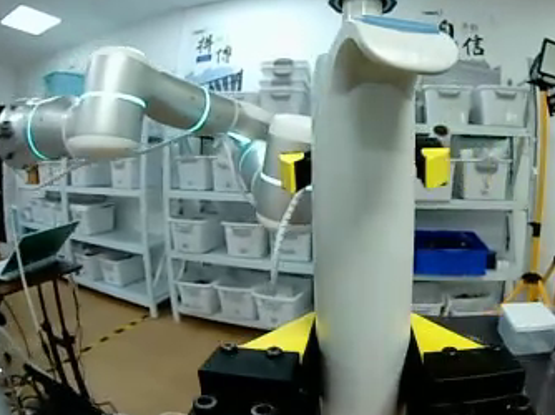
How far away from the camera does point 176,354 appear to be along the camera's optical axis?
200.6cm

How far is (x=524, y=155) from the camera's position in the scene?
176.7 cm

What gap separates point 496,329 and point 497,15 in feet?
7.926

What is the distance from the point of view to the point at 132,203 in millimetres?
3181

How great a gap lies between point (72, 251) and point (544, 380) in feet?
12.019

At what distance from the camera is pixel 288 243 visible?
2.194 metres

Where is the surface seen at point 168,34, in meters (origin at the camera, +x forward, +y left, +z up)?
(2.956, 1.124, 1.596)

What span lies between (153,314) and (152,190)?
3.442ft

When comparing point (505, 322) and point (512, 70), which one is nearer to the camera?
point (505, 322)

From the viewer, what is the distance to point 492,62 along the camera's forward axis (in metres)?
1.993

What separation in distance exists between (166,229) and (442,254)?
181.8 cm

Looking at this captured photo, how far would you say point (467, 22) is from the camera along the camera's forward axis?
2.025 metres

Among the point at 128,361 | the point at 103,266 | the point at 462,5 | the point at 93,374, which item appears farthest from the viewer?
the point at 103,266

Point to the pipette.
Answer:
[373,253]

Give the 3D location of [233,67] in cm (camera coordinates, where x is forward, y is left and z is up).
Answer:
(272.2, 40.4, 113.3)

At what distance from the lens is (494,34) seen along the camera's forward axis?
1960 mm

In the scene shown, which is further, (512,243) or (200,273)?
(200,273)

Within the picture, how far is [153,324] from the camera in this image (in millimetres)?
2433
